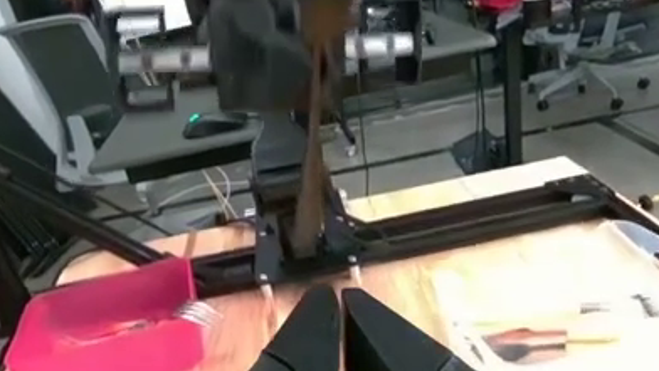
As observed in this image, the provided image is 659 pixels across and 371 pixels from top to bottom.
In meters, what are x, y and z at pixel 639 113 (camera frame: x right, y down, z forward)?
(1.746, -0.405, 3.179)

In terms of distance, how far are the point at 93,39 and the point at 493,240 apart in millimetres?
1692

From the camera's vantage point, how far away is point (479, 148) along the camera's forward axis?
2887mm

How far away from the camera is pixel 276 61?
0.873ft

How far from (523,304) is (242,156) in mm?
652

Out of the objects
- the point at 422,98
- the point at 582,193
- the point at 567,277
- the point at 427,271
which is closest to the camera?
the point at 567,277

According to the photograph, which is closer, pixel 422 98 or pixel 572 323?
pixel 572 323

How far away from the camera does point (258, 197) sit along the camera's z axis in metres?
0.61

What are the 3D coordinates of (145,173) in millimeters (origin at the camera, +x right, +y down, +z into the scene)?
(-352, -23, 1022)

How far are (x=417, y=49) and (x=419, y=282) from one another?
335 millimetres

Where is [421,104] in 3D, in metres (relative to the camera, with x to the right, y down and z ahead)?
(0.623, -0.551, 3.809)

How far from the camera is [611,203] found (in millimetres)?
657

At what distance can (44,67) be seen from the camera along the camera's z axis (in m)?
2.03

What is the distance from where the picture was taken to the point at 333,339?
77 mm

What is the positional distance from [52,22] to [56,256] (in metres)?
1.35

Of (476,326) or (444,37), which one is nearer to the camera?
(476,326)

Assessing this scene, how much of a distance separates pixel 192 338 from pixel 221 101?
30.8 centimetres

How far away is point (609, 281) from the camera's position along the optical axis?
0.53 metres

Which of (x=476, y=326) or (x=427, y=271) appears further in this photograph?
(x=427, y=271)

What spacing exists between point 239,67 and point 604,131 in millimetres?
3159

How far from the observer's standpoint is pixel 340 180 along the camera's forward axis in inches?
118.21

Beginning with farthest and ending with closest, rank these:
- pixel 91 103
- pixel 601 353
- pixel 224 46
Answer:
pixel 91 103, pixel 601 353, pixel 224 46

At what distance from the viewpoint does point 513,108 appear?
2727mm
